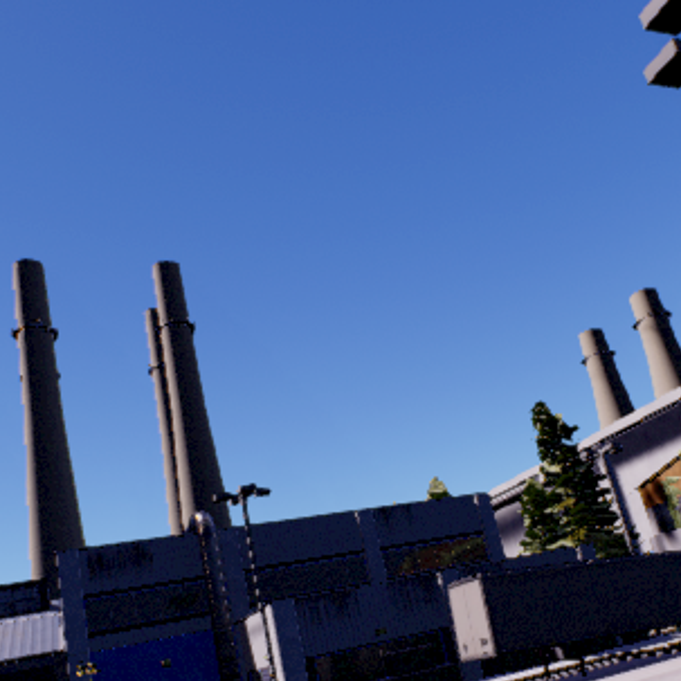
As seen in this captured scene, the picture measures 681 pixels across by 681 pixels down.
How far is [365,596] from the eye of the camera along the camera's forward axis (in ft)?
98.8

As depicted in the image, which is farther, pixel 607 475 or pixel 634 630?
pixel 607 475

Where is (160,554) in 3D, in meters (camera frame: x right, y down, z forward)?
(-9.23, 11.29, 35.87)

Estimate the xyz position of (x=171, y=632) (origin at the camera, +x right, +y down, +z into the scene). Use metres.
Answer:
(-8.42, 14.85, 34.19)

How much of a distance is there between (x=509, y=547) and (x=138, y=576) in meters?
49.6

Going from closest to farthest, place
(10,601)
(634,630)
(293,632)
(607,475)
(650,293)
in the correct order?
(634,630) < (293,632) < (607,475) < (10,601) < (650,293)

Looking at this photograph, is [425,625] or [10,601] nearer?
[425,625]

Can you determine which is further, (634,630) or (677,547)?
(677,547)

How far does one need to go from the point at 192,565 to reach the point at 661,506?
24.6 m

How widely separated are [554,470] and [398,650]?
16.1 meters

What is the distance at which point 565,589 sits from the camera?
2486cm

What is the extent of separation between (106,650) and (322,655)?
11.6m

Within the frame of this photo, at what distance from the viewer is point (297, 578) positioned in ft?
123

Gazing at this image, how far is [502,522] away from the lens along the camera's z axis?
7541 centimetres

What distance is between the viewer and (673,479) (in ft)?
115

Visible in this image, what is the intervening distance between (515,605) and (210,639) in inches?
695

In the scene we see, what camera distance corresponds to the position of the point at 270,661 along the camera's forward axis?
27549mm

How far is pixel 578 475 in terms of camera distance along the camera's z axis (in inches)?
1543

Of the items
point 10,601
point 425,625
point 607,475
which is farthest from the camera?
point 10,601

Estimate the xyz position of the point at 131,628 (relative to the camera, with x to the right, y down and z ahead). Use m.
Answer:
(-10.28, 14.40, 33.74)

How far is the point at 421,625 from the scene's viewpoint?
3026 cm

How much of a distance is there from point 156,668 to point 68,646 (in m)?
4.24

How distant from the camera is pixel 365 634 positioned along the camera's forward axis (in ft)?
96.1
